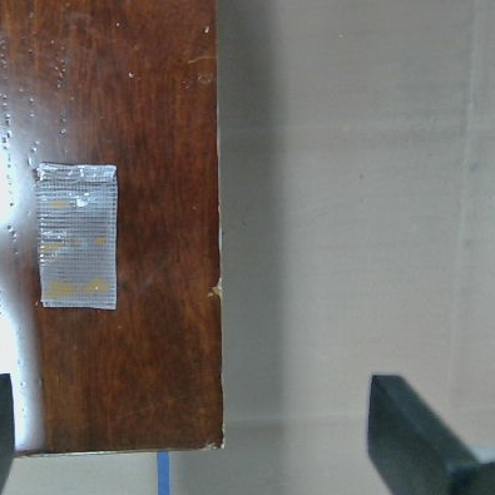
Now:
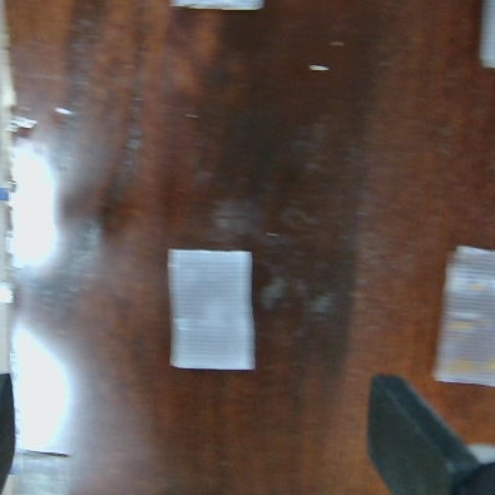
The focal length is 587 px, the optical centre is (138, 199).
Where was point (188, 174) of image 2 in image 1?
out of view
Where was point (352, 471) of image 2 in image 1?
out of view
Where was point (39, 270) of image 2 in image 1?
out of view
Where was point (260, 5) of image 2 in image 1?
out of view
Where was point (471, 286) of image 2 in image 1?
[60, 204]
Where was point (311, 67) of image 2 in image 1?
out of view
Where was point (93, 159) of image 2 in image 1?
out of view
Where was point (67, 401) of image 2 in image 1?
out of view
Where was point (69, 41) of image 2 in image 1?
out of view
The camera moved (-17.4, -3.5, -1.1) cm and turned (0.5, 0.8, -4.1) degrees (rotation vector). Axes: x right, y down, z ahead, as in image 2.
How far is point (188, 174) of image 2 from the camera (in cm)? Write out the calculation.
Same point in image 1: out of view, so can't triangulate
Estimated depth ≈ 23.7 cm
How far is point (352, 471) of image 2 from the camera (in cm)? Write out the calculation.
Same point in image 1: out of view, so can't triangulate
Estimated depth ≈ 26.2 cm
